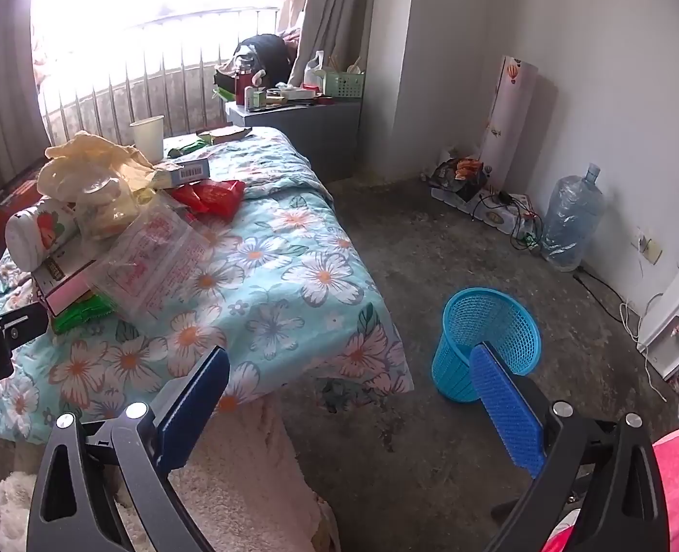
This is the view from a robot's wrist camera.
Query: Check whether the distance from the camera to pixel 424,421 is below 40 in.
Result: Yep.
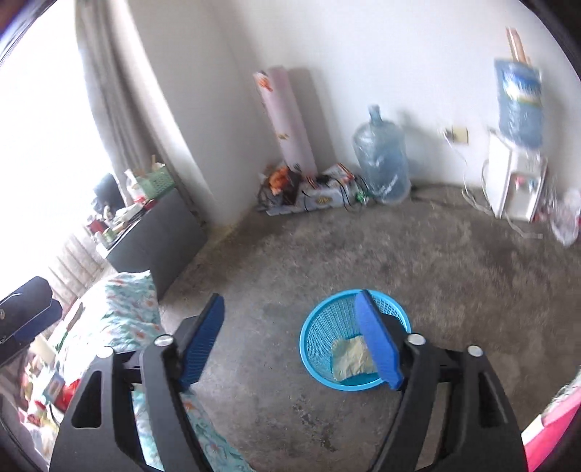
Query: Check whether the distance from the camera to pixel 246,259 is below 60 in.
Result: Yep.
